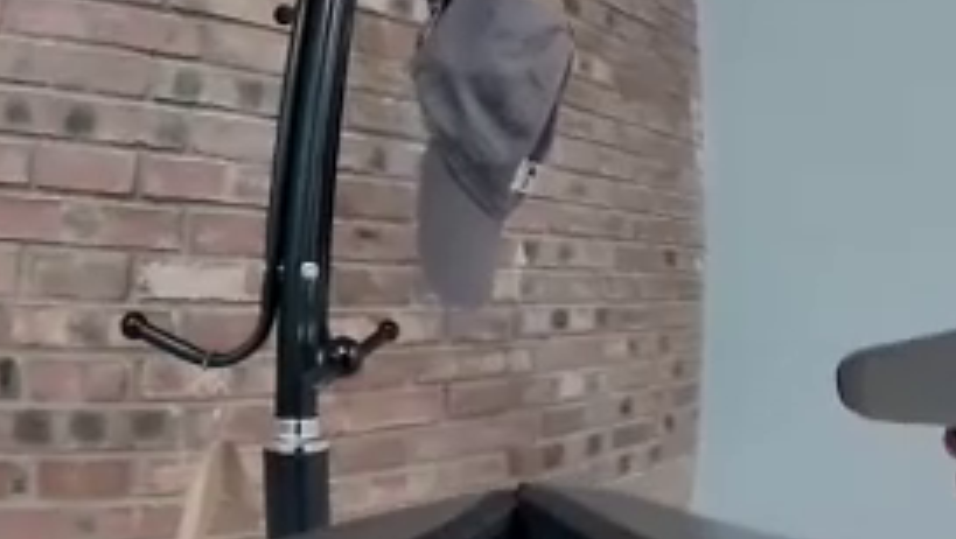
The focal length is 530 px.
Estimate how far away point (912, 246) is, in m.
0.874
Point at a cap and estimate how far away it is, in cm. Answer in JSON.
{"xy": [492, 68], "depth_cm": 37.0}
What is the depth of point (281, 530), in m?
0.360
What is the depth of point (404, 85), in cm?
77.3
